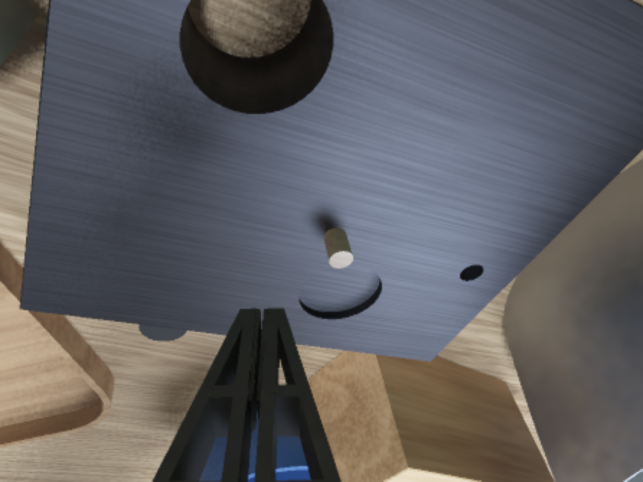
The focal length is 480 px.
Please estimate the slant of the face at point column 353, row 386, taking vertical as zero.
0°
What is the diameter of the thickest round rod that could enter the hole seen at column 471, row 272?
1.0 cm
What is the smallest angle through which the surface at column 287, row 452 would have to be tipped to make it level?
89°
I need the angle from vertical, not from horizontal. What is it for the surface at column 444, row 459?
0°
